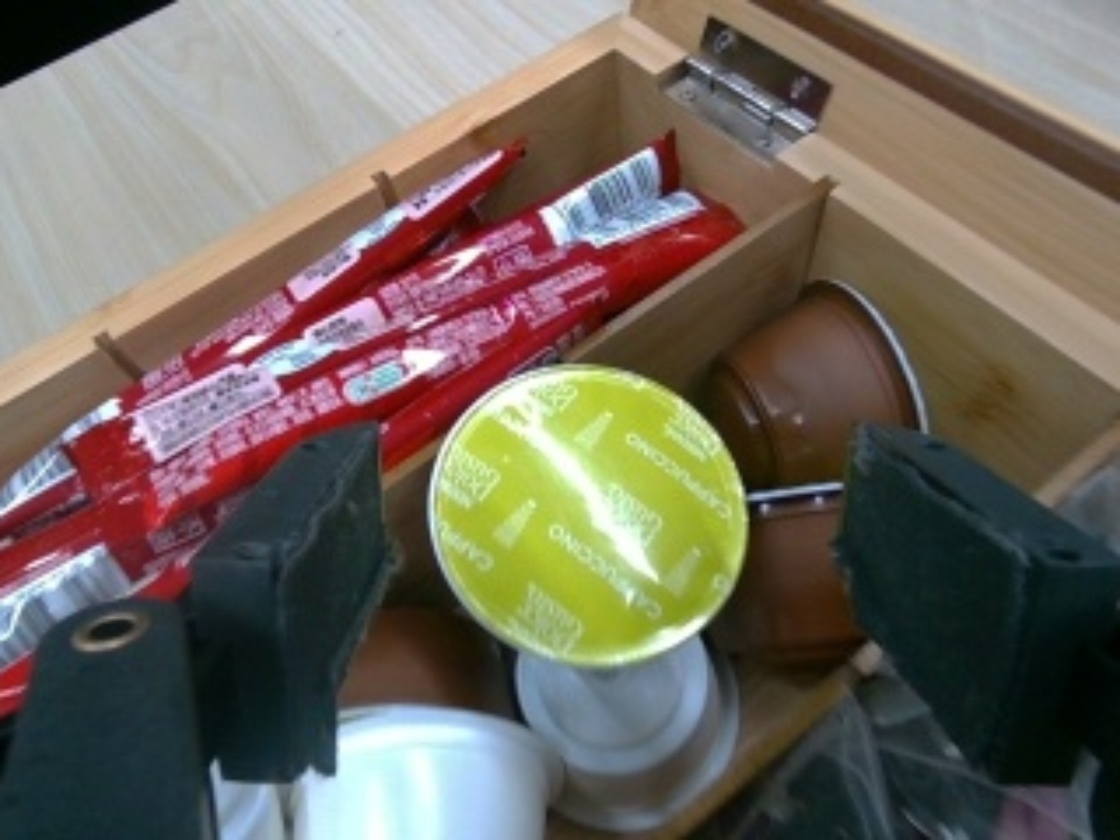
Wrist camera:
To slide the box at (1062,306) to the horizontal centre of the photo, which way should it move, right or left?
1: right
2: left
2
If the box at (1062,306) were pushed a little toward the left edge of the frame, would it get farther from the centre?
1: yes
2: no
2
